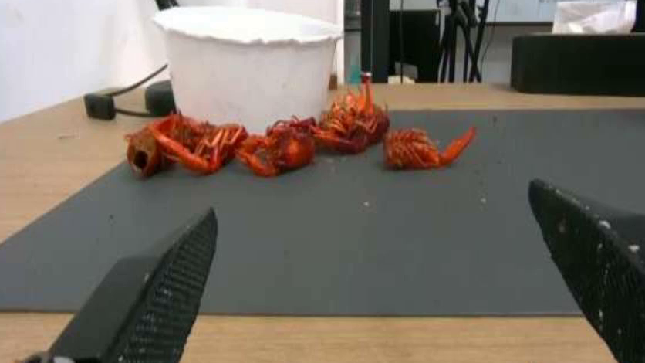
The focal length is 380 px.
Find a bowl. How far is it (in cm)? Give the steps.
Position in the image: (253, 68)
Edges: (167, 57), (328, 82)
Span in the image = sqrt((328 - 167)^2 + (82 - 57)^2) = 163 px
Actual span: about 17.8 cm
Distance from the camera = focal length * actual span / span in the image = 380 * 17.8 / 163 = 41.5 cm
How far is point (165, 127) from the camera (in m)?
0.401
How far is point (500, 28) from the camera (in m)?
2.494
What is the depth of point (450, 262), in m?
0.226
